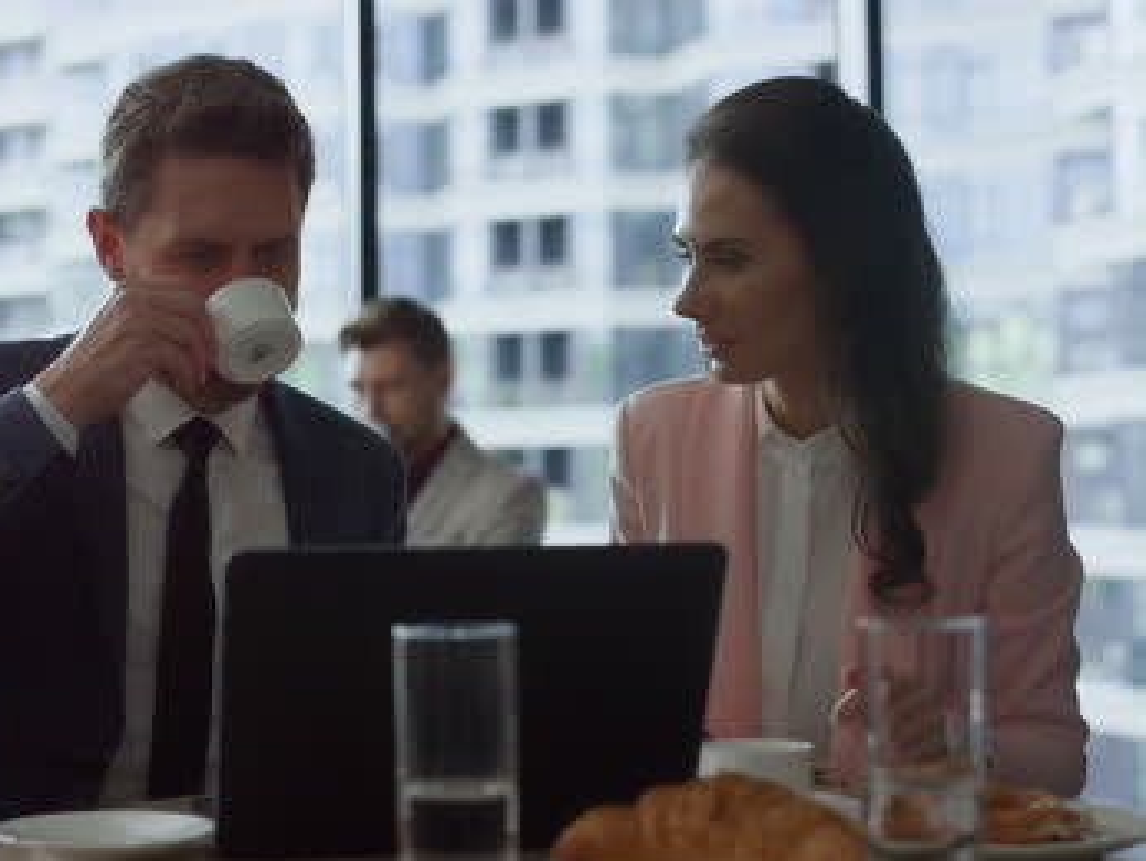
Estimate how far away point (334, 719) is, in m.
1.89
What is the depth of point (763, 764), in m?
2.08
